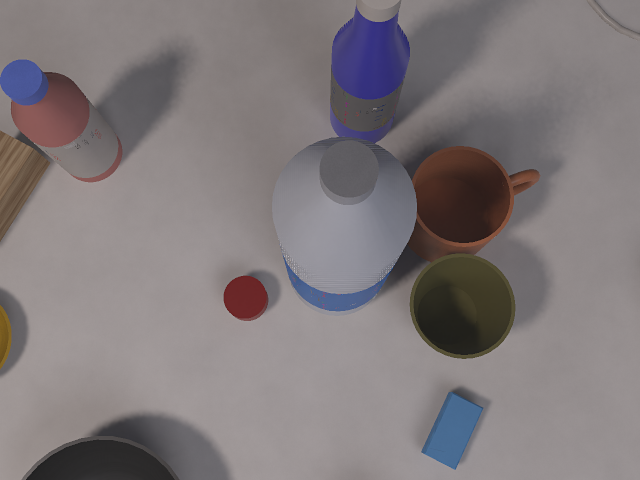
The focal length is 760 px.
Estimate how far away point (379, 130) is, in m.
0.68
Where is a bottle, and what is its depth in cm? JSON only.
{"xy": [61, 121], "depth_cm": 57.9}
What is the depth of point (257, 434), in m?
0.66
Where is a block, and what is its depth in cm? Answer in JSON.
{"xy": [452, 430], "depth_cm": 64.2}
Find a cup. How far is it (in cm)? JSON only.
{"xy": [462, 306], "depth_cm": 67.8}
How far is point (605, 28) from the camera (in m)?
0.73
